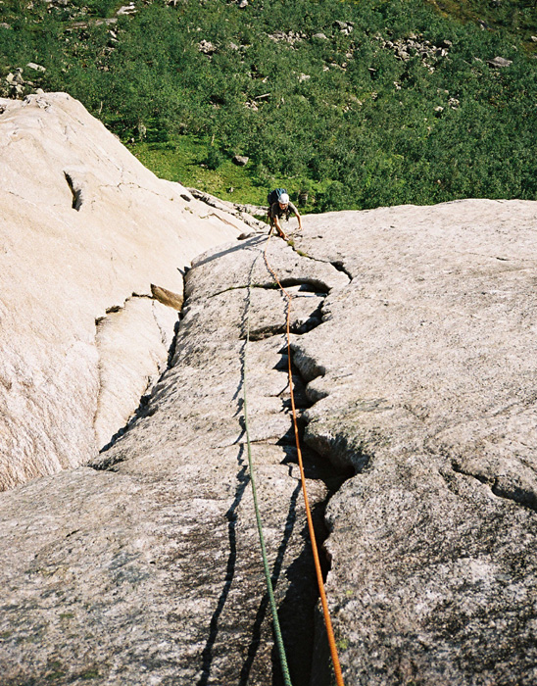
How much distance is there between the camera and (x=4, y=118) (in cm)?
1584

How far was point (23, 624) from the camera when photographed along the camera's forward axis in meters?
4.13

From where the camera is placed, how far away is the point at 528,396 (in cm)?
605

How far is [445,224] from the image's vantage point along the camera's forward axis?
45.6 ft

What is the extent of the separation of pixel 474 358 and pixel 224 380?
4422 millimetres

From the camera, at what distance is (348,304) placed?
10.4 meters

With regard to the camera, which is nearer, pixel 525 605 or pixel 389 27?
pixel 525 605

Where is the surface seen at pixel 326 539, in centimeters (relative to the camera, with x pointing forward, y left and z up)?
(476, -57, -192)

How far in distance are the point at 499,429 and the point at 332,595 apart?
2.72 m

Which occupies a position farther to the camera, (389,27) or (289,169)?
(389,27)

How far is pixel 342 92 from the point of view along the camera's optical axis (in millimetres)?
45969

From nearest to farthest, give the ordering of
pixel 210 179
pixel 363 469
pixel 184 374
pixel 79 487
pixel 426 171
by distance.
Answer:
pixel 363 469 → pixel 79 487 → pixel 184 374 → pixel 210 179 → pixel 426 171

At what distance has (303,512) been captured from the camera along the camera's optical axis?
216 inches

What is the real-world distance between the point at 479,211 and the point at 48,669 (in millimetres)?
15074

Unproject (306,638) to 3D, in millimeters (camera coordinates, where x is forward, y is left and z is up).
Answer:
(4121, -320, -2507)

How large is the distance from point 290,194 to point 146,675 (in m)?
31.2

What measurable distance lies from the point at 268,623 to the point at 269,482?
6.21 feet

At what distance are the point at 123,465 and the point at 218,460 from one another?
155 cm

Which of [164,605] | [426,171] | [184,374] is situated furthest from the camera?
[426,171]

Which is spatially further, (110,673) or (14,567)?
(14,567)

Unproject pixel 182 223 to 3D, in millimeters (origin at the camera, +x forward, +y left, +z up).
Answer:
(18656, 3294, 4573)

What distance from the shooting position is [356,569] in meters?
4.29

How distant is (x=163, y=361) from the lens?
12039 mm
